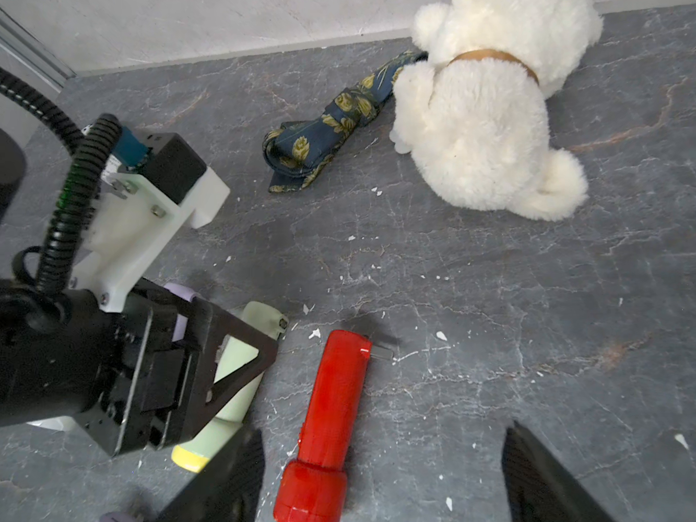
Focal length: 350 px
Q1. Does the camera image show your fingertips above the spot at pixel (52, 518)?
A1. Yes

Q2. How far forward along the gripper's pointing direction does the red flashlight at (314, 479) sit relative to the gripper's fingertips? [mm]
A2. 77 mm

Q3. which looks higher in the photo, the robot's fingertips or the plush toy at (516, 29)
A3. The plush toy at (516, 29)

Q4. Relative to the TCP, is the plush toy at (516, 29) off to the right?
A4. Yes

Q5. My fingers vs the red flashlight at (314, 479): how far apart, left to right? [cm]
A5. 4.9 cm left

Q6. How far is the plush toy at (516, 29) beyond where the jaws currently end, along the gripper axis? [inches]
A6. 9.5 in

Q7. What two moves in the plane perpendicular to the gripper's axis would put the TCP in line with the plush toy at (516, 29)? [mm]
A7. 94 mm right and 103 mm up

